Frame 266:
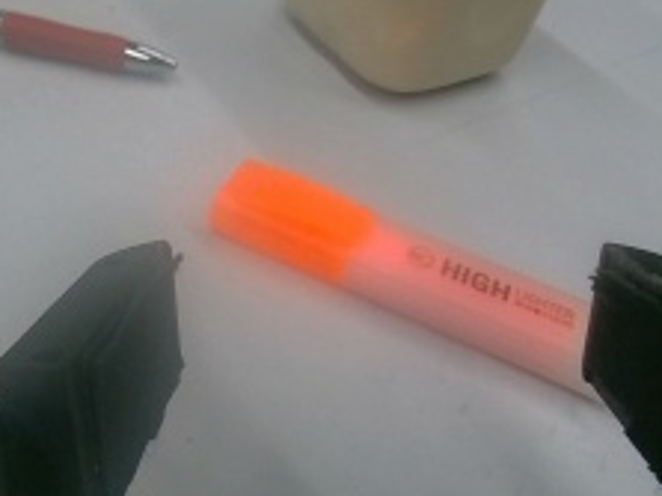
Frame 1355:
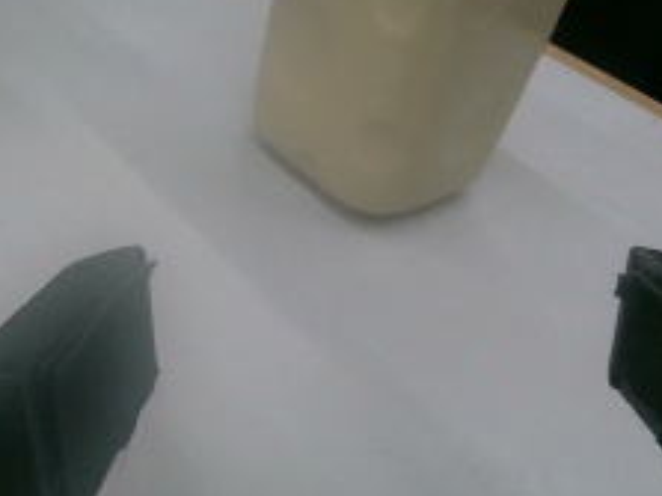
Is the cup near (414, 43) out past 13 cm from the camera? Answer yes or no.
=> Yes
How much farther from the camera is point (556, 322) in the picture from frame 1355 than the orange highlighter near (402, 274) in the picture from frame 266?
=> 6.1 cm
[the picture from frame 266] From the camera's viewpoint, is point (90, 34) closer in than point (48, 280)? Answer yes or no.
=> No
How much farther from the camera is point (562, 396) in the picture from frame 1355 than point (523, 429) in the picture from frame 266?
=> 4.0 cm
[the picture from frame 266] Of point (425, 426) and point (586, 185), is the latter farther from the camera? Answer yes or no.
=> Yes
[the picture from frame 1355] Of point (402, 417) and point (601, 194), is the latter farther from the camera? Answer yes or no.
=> Yes
